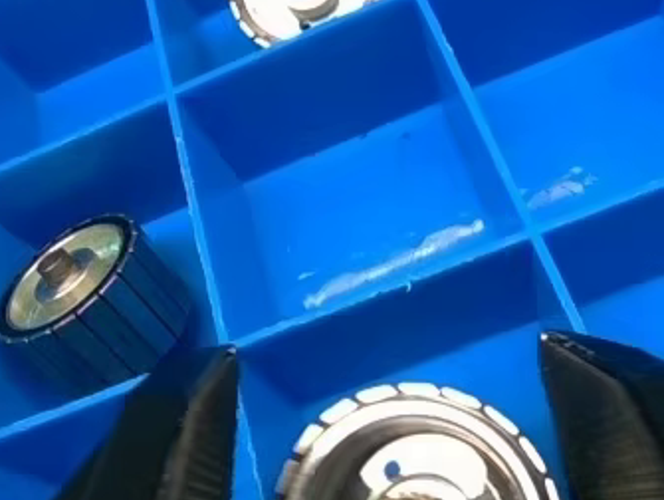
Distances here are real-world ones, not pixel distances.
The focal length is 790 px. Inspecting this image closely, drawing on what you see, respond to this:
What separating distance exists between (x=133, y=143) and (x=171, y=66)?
0.058 ft

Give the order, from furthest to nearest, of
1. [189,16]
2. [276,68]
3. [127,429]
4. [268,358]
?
1. [189,16]
2. [276,68]
3. [268,358]
4. [127,429]

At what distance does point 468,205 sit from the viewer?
0.534 ft

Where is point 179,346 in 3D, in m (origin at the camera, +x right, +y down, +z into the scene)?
(-0.031, 0.020, 0.160)

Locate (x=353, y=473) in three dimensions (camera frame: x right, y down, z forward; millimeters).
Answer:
(3, 32, 110)

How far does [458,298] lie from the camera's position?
129mm

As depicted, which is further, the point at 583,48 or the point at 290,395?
the point at 583,48

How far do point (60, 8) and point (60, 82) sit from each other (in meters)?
0.023

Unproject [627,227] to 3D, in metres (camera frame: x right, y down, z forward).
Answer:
(0.047, -0.004, 0.124)

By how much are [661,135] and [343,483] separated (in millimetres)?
98

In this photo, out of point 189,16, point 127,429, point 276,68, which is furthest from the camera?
point 189,16

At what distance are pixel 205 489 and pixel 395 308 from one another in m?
0.056

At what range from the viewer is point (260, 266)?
0.541 feet

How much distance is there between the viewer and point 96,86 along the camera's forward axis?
20.5 centimetres

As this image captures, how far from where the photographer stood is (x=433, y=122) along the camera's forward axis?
17.3 cm

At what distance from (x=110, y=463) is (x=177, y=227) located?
110mm

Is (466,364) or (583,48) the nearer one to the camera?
(466,364)

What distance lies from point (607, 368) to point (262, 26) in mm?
114

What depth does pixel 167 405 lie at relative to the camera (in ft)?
0.269

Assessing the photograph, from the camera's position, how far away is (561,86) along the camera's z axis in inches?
6.68

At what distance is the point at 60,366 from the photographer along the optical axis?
5.66 inches

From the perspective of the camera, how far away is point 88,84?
206 mm

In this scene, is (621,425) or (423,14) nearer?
(621,425)
